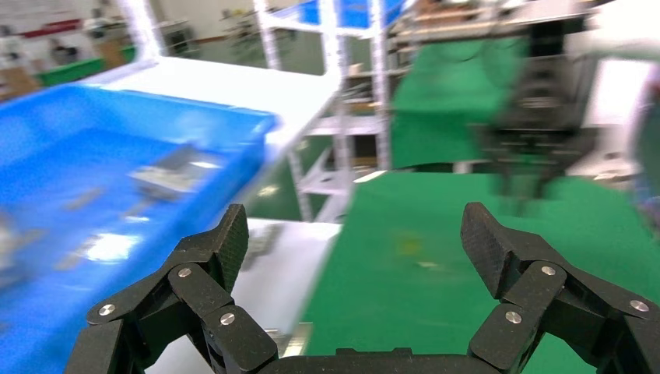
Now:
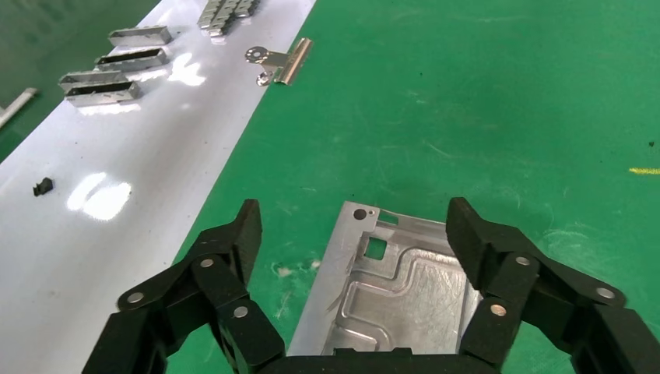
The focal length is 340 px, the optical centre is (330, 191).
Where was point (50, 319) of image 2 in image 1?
out of view
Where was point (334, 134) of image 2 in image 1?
out of view
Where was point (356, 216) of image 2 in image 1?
out of view
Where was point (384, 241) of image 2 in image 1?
out of view
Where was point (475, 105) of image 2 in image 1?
out of view
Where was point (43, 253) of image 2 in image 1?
out of view
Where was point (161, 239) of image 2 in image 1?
out of view
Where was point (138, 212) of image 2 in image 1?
out of view
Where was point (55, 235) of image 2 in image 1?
out of view
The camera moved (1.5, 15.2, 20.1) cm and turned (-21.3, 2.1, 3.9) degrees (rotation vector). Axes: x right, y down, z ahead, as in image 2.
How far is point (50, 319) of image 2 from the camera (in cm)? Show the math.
In image 1: out of view, so can't triangulate
Estimated depth ≈ 37.6 cm
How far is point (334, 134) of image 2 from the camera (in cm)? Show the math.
In image 1: out of view, so can't triangulate
Estimated depth ≈ 28.6 cm
